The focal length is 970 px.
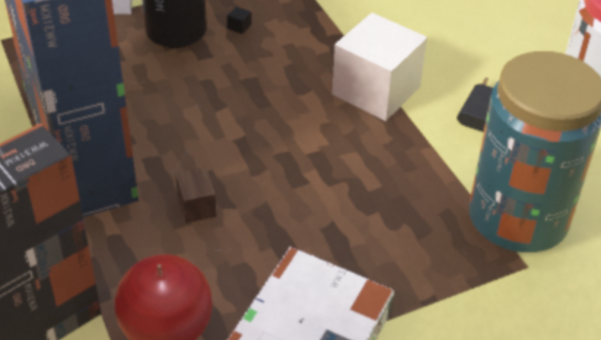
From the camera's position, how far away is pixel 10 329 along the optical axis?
652mm

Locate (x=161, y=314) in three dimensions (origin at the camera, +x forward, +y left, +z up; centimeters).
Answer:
(65.0, 9.3, -9.6)

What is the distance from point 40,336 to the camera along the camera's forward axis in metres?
0.678

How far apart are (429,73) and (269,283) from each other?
305mm

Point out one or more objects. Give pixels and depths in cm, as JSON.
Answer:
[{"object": "block", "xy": [196, 194], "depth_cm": 76.1}]

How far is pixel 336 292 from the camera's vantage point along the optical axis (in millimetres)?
699

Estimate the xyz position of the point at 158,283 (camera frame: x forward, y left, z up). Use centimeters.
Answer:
(65.6, 9.6, -7.6)

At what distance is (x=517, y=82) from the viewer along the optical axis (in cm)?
68.3

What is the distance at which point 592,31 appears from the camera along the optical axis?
2.683ft

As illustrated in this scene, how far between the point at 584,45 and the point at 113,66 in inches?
15.97

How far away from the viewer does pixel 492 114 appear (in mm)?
699

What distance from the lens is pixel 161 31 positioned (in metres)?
0.909

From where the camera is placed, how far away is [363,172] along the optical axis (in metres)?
0.819
